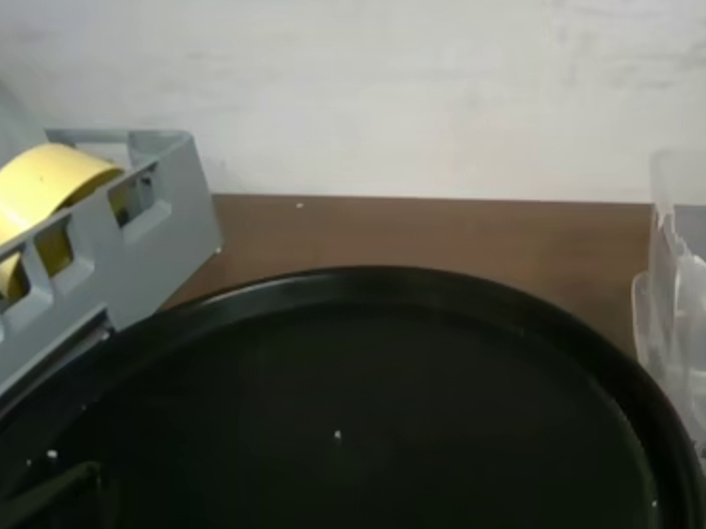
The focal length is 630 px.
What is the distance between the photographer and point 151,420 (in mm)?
377

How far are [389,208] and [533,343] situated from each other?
0.268 metres

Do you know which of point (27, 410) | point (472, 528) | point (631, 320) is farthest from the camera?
point (631, 320)

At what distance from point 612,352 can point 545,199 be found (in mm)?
281

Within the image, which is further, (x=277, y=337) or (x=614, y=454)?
(x=277, y=337)

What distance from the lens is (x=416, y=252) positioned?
1.769ft

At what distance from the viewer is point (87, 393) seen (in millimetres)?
397

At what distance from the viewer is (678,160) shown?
39.5cm

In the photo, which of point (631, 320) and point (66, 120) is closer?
point (631, 320)

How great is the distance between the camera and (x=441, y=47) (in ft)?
1.853

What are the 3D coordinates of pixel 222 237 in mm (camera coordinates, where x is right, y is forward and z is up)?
(-121, 604, 25)

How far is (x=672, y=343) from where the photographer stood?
1.003 feet

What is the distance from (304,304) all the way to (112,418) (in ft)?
0.496

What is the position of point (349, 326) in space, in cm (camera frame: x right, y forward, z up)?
(-0.1, 43.9, -4.3)

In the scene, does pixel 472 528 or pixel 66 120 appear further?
pixel 66 120

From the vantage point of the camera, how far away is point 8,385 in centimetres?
36.7

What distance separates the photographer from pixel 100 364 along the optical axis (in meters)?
0.411

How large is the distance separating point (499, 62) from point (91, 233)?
1.208 ft

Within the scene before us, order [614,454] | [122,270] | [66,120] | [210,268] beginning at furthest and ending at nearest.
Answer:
[66,120], [210,268], [122,270], [614,454]

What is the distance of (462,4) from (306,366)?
1.143 ft

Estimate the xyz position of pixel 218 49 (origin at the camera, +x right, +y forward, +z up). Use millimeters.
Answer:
(-129, 625, 210)

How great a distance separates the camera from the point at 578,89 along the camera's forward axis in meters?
0.549

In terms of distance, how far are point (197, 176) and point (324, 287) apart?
0.164 metres
